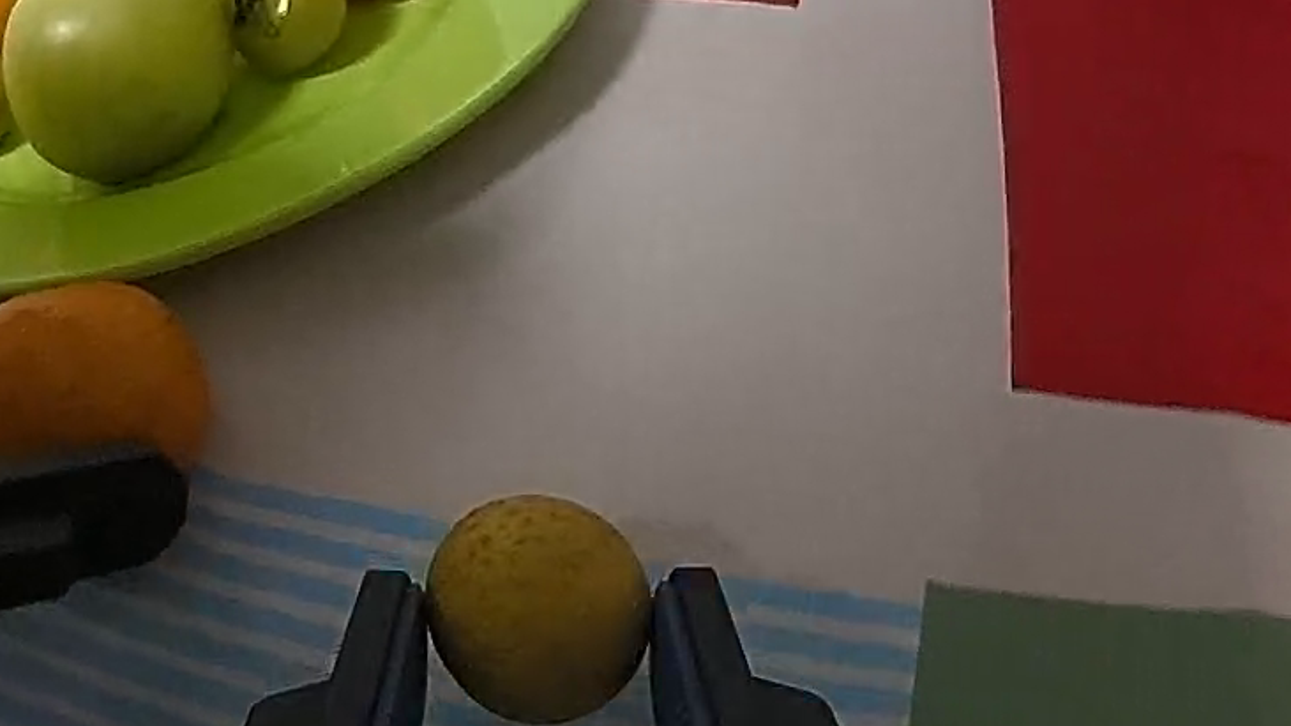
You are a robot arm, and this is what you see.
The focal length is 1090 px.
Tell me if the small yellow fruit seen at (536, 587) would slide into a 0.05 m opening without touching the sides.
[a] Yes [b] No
[a]
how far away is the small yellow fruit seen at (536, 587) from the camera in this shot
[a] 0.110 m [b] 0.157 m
[a]
